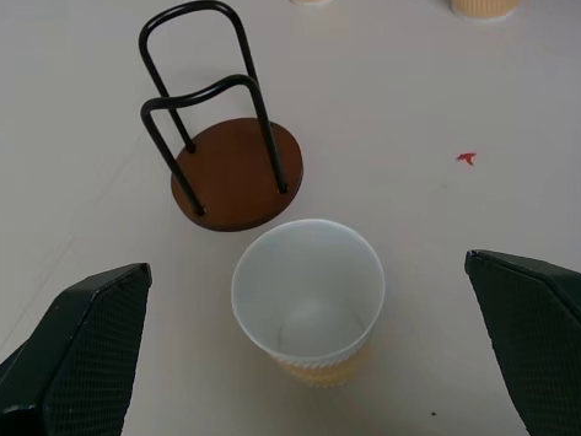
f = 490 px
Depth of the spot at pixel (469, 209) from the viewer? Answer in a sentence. Seen from the camera, the spot at pixel (469, 209) lies at a depth of 32.2 centimeters.
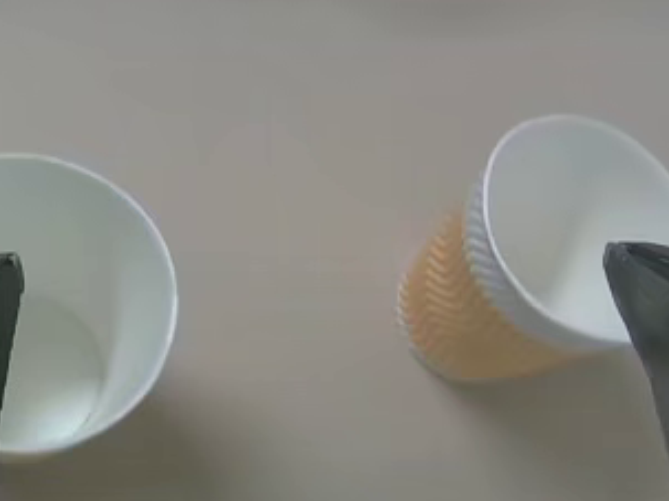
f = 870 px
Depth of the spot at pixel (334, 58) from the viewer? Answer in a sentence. Seen from the camera, the spot at pixel (334, 58) lies at a depth of 36.1 centimeters.
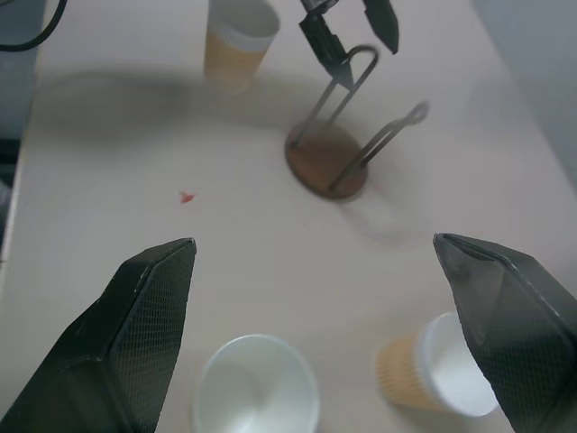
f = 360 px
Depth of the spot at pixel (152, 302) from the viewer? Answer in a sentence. Seen from the camera, the spot at pixel (152, 302) lies at a depth of 7.2 centimeters.
